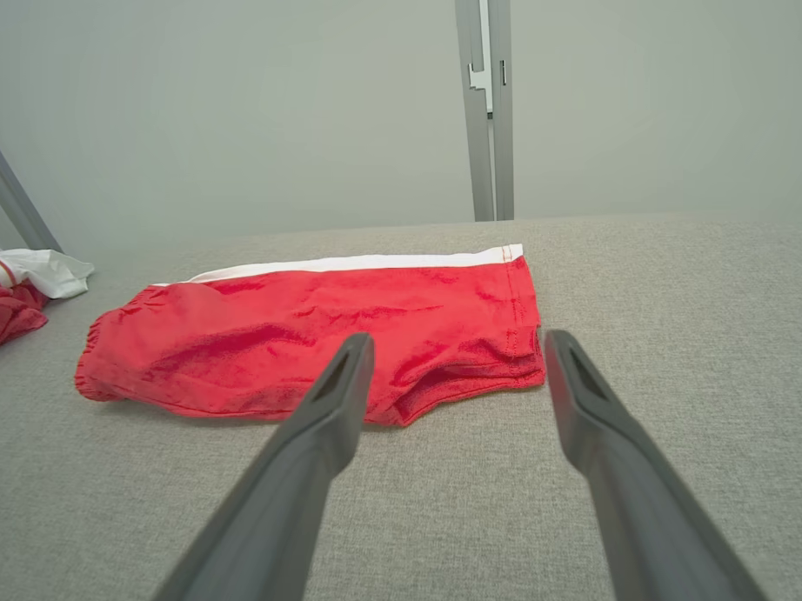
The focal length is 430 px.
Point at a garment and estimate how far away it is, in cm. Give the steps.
Location: (305, 338)
Edge pixels: (78, 362), (538, 329)
Size in the image = √((538 − 78)² + (362 − 329)²) = 461 px
Physical size ≈ 29.6 cm
Distance = focal length × physical size / size in the image = 430 × 29.6 / 461 = 27.6 cm
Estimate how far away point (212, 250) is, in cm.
51.7
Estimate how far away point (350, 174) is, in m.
0.796
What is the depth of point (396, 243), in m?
0.471
